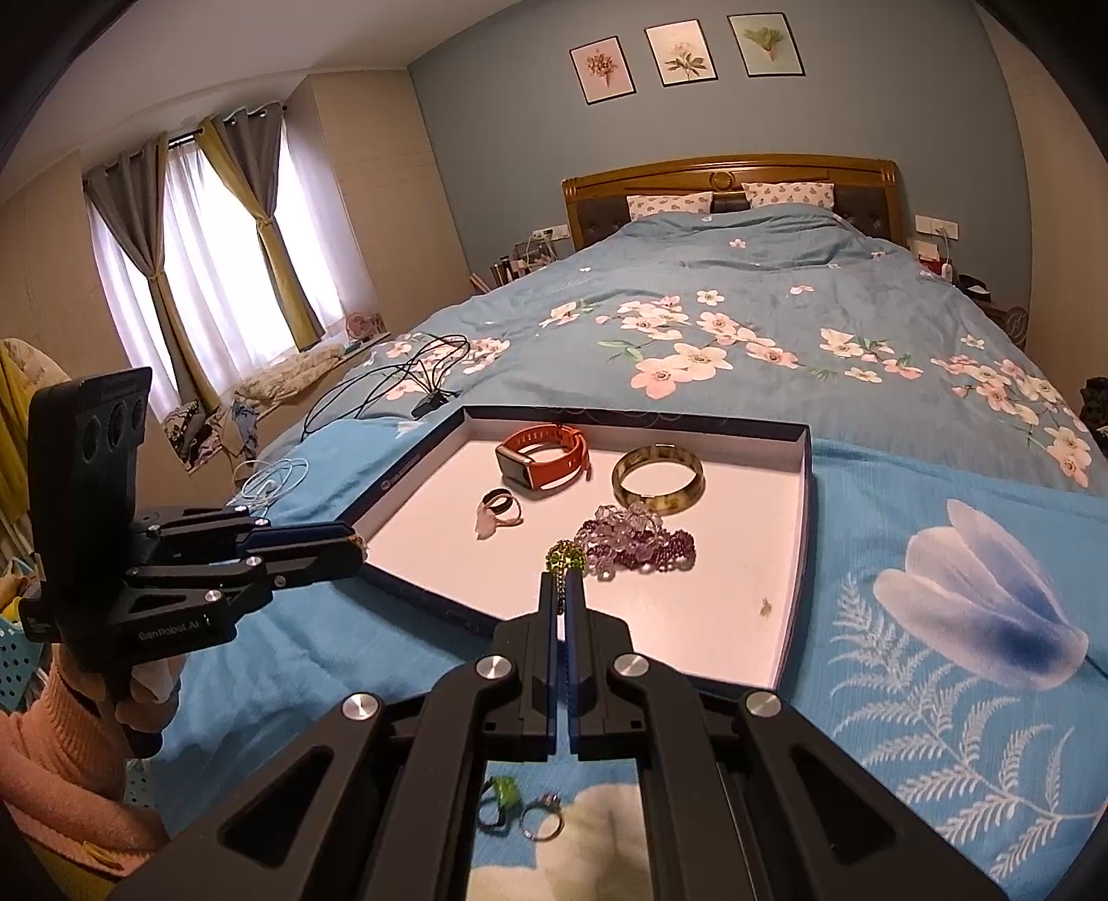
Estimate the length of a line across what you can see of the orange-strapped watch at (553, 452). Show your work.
True size ≈ 6.7 cm
Edge pixels: (500, 468), (586, 443)
Size in pixels = √((586 − 500)² + (468 − 443)²) = 90 px
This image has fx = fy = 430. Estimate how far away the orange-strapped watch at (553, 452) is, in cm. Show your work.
Depth = focal length × true size / size in pixels = 430 × 6.7 / 90 = 32.0 cm
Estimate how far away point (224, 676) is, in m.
0.216
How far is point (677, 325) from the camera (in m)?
0.659
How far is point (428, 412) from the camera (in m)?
0.746
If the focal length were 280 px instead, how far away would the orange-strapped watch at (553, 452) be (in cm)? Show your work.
Depth = focal length × true size / size in pixels = 280 × 6.7 / 90 = 20.8 cm
